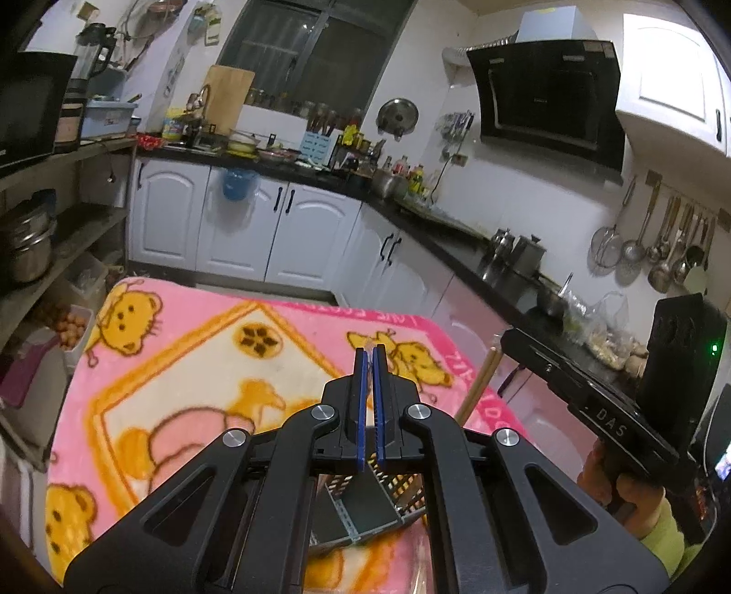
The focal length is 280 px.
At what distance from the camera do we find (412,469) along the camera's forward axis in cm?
6.7

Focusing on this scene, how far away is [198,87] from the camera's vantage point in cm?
120.4

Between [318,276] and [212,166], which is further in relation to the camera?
[318,276]

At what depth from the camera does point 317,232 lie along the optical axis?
58.21 inches

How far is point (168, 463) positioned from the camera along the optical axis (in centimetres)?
21.9

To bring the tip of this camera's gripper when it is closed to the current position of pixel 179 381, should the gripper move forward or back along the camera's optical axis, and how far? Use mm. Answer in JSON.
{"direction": "forward", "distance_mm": 193}

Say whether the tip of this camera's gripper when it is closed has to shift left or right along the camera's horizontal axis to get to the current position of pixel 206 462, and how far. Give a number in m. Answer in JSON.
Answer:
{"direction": "left", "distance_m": 0.041}

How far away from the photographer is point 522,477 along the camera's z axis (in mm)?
50

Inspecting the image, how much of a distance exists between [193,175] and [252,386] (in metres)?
1.194

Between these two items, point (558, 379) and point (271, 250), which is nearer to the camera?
point (558, 379)

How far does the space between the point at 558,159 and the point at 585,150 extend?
0.188 metres

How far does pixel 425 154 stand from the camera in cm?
190.5

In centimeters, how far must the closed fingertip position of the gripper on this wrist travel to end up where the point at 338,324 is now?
48.0

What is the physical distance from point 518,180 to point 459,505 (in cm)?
153.0

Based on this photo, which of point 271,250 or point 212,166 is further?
point 271,250

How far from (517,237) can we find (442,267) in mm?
607

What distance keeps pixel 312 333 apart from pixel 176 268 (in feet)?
4.004

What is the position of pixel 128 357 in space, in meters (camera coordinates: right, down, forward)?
(-0.357, 0.101, 0.305)

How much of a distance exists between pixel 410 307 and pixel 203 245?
1093 mm

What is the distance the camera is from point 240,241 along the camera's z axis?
1.364 m

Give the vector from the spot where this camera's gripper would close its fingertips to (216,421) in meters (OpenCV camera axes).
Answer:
(-0.193, 0.136, 0.170)

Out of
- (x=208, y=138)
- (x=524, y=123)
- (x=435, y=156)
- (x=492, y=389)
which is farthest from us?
(x=435, y=156)

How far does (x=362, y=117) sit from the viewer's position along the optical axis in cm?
171.3

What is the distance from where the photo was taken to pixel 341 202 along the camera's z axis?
1438mm

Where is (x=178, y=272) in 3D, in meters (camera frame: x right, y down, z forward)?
(-1.029, -0.102, 1.311)

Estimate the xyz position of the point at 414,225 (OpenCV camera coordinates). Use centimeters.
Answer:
(19.1, -25.3, 106.1)

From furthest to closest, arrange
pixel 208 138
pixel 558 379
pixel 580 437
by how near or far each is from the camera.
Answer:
pixel 208 138 > pixel 580 437 > pixel 558 379
